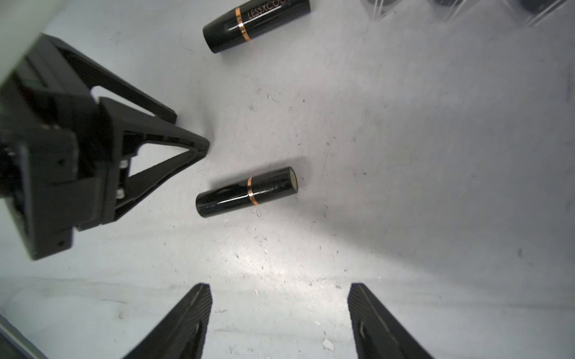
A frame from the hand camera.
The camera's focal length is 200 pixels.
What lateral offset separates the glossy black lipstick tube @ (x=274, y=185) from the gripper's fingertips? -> Should be 0.004 m left.
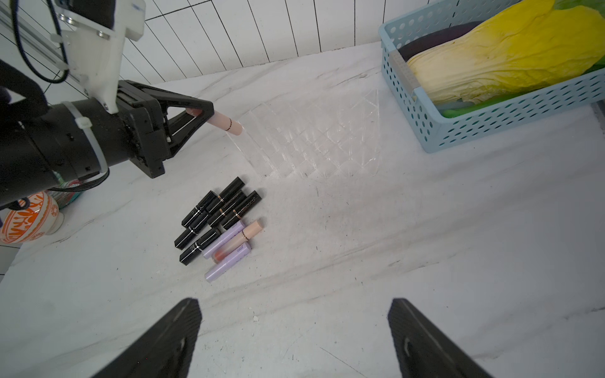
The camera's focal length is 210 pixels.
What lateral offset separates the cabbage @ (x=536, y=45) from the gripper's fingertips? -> Should be 0.301 m right.
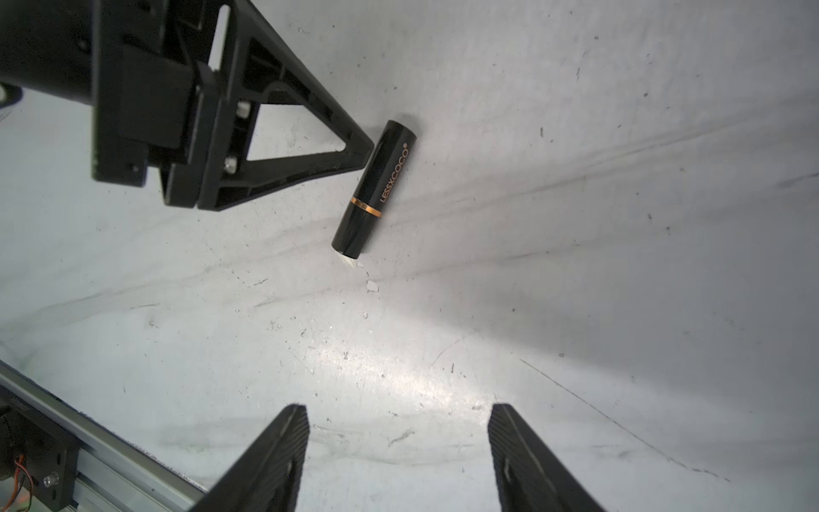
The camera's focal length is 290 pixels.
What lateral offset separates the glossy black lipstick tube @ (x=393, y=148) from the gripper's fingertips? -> Should be 0.004 m left.
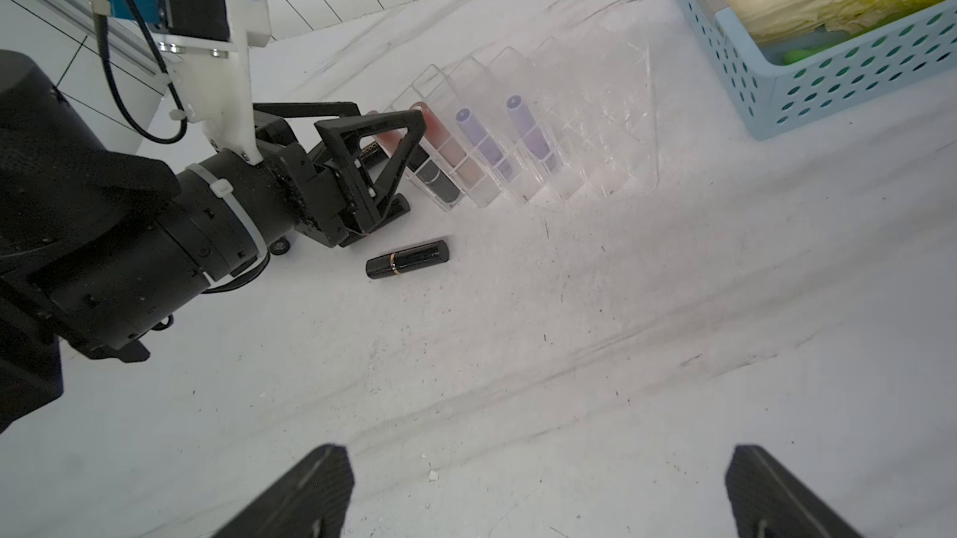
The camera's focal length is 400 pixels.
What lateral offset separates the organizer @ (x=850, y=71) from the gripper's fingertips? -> Should be 0.202 m right.
